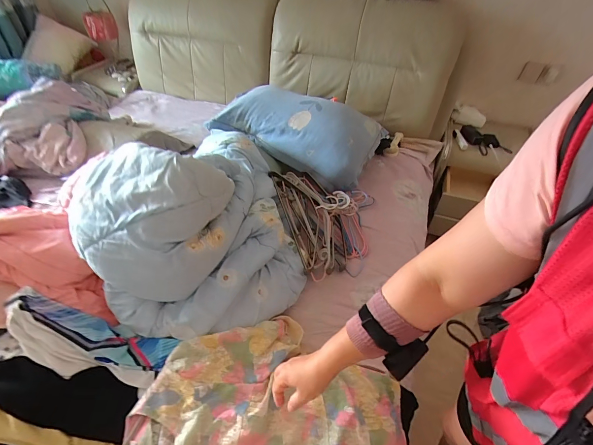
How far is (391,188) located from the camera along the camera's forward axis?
4.063ft

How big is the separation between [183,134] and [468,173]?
1.401m

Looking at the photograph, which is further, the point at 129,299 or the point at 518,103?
the point at 518,103

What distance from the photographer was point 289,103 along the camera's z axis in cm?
121.0

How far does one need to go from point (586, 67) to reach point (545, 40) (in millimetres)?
238

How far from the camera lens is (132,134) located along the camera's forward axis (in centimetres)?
125.0

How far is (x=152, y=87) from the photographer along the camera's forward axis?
189.6 centimetres

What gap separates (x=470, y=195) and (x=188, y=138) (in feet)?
4.560

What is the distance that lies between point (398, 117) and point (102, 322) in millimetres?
1404

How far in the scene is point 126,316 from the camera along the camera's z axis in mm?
707

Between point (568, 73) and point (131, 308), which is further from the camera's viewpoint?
point (568, 73)

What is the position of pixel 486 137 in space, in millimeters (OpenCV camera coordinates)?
(955, -426, 1500)

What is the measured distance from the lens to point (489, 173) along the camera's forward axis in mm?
1413

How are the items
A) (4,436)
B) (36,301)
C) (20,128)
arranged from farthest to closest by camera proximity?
1. (20,128)
2. (36,301)
3. (4,436)

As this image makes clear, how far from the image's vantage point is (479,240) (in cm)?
33.4

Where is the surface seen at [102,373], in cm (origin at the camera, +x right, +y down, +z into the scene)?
(-42.2, 32.9, 64.8)

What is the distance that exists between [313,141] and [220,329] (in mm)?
756

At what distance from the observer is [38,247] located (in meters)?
0.697

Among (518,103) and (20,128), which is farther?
(518,103)

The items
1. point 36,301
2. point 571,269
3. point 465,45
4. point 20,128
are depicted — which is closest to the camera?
point 571,269

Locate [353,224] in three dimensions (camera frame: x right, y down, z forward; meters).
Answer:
(0.206, 0.006, 1.081)

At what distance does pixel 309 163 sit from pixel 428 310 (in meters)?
0.839

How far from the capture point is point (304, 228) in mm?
1037
